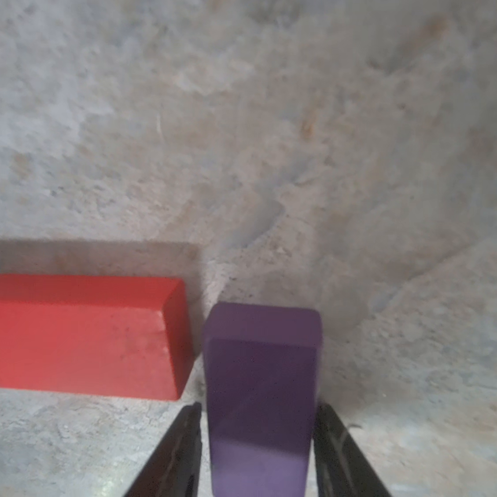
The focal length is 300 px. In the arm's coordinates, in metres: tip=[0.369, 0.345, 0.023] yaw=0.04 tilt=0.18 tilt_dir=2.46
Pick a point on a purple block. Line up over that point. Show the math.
Purple block: pixel (259, 381)
Spot straight below the gripper: (258, 414)
Gap right in the image ≈ 0.002 m
Gap up in the image ≈ 0.024 m
Image right, in the arm's axes = (cos(yaw), sin(yaw)) = (cos(0.04), sin(0.04)) = (0.999, 0.040)
Image up, in the arm's axes = (-sin(yaw), cos(yaw)) = (-0.040, 0.999)
Move = gap right × image right + gap up × image up = 0.002 × (0.999, 0.040) + 0.024 × (-0.040, 0.999) = (0.001, 0.024) m
Goal = tip + move = (0.369, 0.345) + (0.001, 0.024) = (0.370, 0.369) m
Distance to move = √(0.001² + 0.024²) = 0.024 m
Lined up already (within 0.02 m)? 0.024 ≥ 0.02, so no
